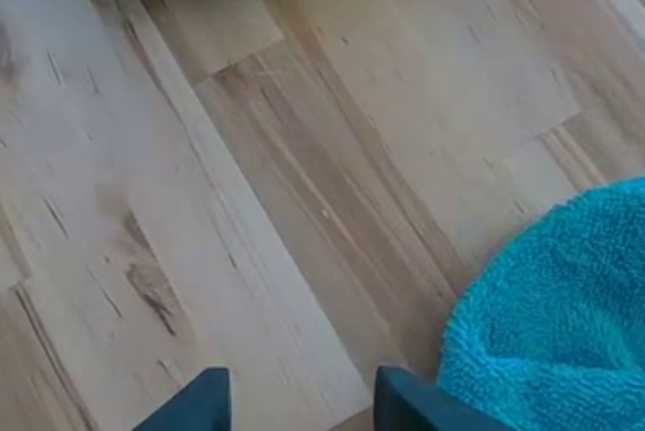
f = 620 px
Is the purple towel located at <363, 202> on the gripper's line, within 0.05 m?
Purple towel not found.
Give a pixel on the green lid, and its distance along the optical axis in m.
Not in this picture.
